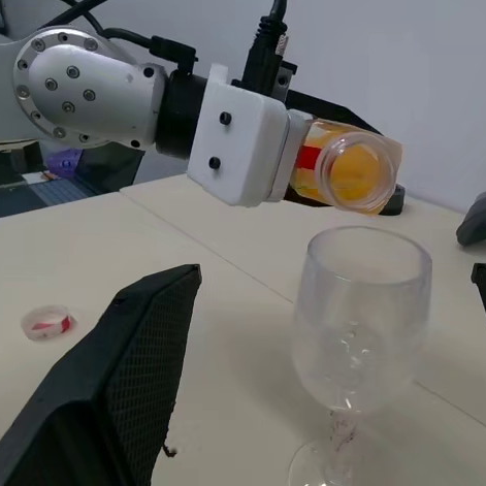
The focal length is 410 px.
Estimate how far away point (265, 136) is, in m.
0.171
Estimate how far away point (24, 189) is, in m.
0.964
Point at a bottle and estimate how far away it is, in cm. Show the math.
Pixel: (347, 171)
Endpoints: (297, 154), (395, 180)
Size in the image = √((395 − 297)² + (180 − 154)²) = 101 px
Physical size ≈ 4.7 cm
Depth = focal length × physical size ÷ size in the image = 410 × 4.7 ÷ 101 = 19.1 cm
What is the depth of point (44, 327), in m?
0.372
